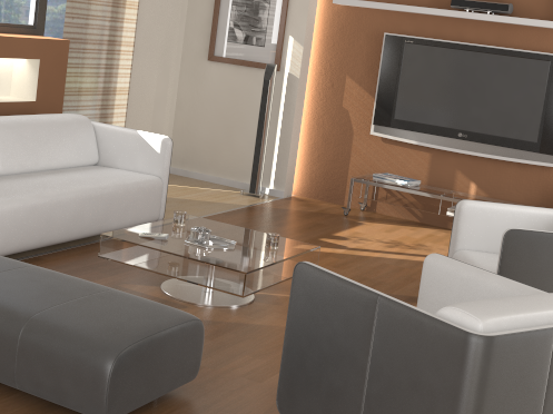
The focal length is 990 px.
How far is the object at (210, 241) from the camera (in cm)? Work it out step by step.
Opposite edges: (185, 238), (235, 245)
Physical size ≈ 27.7 cm
Apparent size = √((235 − 185)² + (245 − 238)²) = 50 px
Depth = focal length × physical size / apparent size = 990 × 27.7 / 50 = 548.5 cm
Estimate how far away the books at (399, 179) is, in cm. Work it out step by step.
Opposite edges: (372, 174), (419, 184)
Physical size ≈ 39.6 cm
Apparent size = √((419 − 372)² + (184 − 174)²) = 48 px
Depth = focal length × physical size / apparent size = 990 × 39.6 / 48 = 816.8 cm
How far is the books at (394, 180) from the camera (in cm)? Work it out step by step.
Opposite edges: (372, 175), (419, 184)
Physical size ≈ 39.6 cm
Apparent size = √((419 − 372)² + (184 − 175)²) = 48 px
Depth = focal length × physical size / apparent size = 990 × 39.6 / 48 = 816.8 cm
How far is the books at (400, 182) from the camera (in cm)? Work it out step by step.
Opposite edges: (373, 178), (420, 184)
Physical size ≈ 39.6 cm
Apparent size = √((420 − 373)² + (184 − 178)²) = 47 px
Depth = focal length × physical size / apparent size = 990 × 39.6 / 47 = 834.1 cm
